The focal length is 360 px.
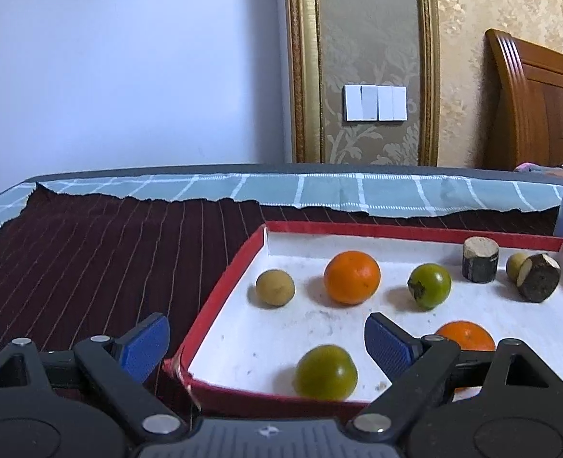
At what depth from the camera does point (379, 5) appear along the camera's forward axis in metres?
0.751

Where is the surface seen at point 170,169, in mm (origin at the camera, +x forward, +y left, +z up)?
(669, 215, 116)

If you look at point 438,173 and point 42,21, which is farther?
point 42,21

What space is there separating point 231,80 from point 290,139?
0.711 ft

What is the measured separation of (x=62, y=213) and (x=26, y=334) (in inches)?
11.17

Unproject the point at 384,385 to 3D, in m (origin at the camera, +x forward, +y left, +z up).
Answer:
(0.194, -0.062, -0.092)

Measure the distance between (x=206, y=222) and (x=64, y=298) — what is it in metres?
0.186

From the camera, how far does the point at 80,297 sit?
28.4cm

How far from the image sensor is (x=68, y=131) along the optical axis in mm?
824

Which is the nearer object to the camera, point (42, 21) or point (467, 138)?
point (42, 21)

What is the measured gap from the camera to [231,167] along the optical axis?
65.2 cm

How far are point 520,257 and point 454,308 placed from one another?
3.49 inches

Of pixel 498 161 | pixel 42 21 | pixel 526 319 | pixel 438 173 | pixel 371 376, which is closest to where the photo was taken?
pixel 371 376

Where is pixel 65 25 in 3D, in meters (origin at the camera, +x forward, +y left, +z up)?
(0.711, 0.563, 0.540)

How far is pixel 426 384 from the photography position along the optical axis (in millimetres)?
72

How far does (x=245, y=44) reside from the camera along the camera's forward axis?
819mm

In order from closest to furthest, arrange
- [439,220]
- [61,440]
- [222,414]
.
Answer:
1. [61,440]
2. [222,414]
3. [439,220]

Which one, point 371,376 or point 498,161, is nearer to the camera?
point 371,376

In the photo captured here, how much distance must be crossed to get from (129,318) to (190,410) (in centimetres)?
10.8

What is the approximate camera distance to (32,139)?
805 millimetres

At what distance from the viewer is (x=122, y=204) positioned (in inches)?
19.13

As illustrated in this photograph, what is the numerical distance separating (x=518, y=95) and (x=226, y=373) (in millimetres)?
1076

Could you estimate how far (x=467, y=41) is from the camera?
864mm
